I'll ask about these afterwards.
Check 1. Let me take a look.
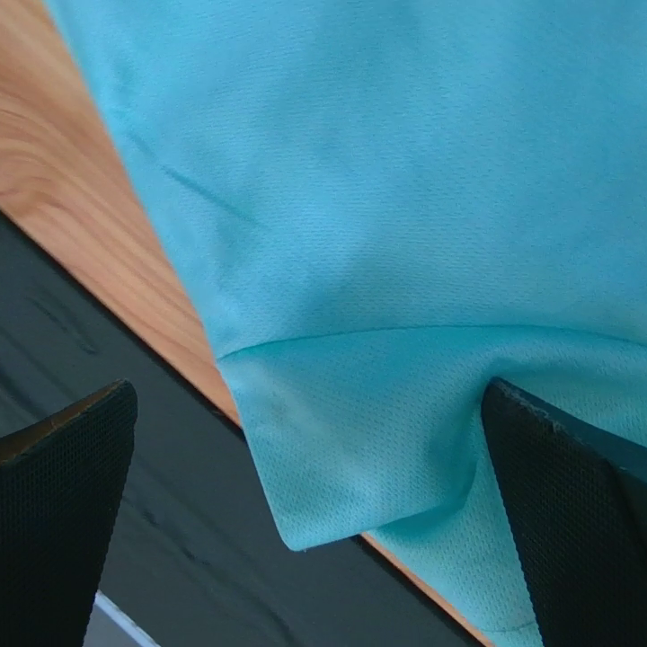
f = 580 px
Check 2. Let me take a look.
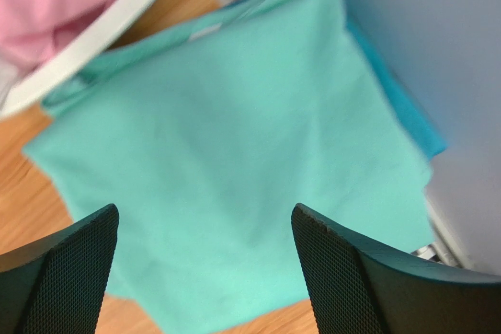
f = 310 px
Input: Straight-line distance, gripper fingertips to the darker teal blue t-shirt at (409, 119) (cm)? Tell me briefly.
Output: Looks like 18.8 cm.
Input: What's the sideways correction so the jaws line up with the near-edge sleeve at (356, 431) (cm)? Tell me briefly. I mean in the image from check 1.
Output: 1.2 cm right, more or less.
